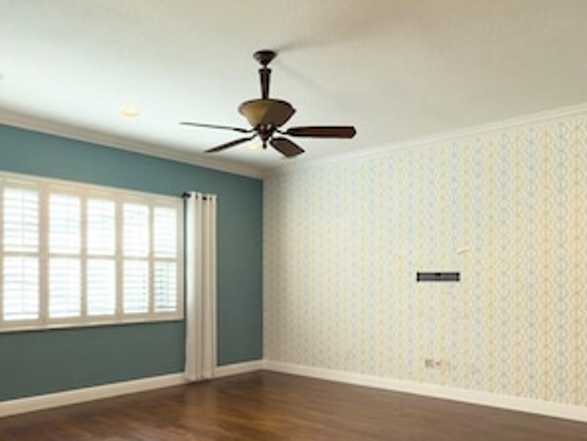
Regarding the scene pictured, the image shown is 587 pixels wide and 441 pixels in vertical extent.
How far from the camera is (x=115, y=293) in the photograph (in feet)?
17.2

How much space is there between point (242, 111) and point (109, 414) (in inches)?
116

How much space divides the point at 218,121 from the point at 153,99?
78cm

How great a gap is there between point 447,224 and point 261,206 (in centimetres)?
264

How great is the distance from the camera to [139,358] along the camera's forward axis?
5.37m

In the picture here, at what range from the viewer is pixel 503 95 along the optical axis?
14.9ft

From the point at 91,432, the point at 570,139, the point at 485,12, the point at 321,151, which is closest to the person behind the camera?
the point at 485,12

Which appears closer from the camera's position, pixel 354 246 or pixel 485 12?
pixel 485 12

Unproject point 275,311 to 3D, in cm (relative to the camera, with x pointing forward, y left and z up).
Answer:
(694, 29, -130)

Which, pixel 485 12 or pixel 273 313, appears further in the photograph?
pixel 273 313

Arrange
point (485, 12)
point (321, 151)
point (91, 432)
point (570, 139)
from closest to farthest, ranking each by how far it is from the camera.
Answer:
point (485, 12)
point (91, 432)
point (570, 139)
point (321, 151)

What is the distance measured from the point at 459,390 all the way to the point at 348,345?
1.38 meters

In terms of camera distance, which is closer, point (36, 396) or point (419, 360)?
point (36, 396)

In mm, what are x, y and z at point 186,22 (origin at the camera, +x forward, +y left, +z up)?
(3087, 655, 1139)

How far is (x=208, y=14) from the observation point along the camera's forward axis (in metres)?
3.01

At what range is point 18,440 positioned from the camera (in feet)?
11.6

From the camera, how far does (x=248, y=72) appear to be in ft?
12.5

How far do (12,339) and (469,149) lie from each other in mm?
4853

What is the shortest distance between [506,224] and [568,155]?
2.54 feet

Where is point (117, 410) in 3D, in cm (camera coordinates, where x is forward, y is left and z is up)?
(446, 168, -181)

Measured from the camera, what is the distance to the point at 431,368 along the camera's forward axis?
5501 millimetres

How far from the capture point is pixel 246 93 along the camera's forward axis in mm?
4236

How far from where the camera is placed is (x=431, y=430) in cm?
418
